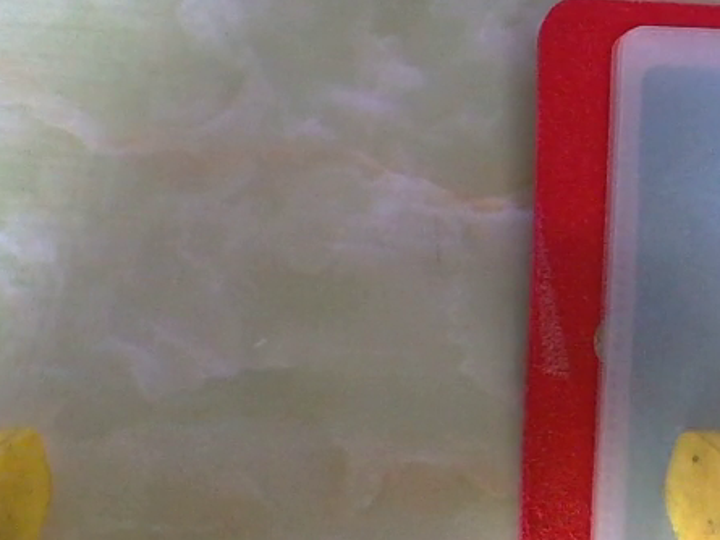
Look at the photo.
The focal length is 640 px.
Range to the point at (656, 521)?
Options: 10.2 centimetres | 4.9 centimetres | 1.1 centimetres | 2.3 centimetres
10.2 centimetres

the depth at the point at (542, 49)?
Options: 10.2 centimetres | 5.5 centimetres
10.2 centimetres

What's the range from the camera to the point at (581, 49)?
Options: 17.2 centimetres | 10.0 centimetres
10.0 centimetres

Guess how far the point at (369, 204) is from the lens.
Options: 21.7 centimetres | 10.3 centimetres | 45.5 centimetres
10.3 centimetres

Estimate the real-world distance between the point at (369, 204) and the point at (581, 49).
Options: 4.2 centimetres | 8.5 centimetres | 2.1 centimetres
4.2 centimetres

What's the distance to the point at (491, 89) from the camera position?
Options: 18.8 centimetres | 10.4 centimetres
10.4 centimetres

